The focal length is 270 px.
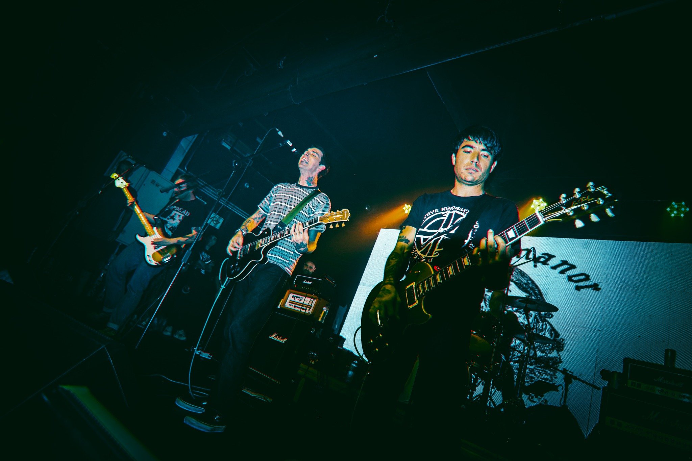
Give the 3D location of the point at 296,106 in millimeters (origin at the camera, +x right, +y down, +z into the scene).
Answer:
(-1279, -3236, 7051)

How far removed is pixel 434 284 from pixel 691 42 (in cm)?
390

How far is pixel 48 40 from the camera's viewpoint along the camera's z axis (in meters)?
4.94

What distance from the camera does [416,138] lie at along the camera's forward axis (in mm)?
5703

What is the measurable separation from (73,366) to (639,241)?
649 cm

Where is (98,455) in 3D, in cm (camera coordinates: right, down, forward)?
(-69, 62, 75)

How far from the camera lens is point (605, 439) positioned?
2.67 m

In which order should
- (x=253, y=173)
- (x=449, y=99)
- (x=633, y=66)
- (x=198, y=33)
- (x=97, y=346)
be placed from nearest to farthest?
(x=97, y=346), (x=633, y=66), (x=449, y=99), (x=198, y=33), (x=253, y=173)

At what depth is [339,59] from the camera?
3.76 meters

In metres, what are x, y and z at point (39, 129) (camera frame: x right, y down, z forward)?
(-5.56, -1.83, 4.91)

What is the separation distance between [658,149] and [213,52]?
8374 millimetres

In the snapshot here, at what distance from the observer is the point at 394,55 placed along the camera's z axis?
10.5ft

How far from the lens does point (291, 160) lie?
9.17 metres

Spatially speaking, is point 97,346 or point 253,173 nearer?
point 97,346

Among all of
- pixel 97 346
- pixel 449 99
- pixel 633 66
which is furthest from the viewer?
pixel 449 99

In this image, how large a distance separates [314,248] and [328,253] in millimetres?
4749

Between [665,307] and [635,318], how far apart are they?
1.25 feet

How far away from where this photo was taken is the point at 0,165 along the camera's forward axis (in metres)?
4.41

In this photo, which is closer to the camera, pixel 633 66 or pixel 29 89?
pixel 633 66

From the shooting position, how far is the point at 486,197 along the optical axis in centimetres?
212

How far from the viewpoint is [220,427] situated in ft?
6.29

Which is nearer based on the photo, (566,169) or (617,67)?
(617,67)

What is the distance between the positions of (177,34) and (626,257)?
948cm
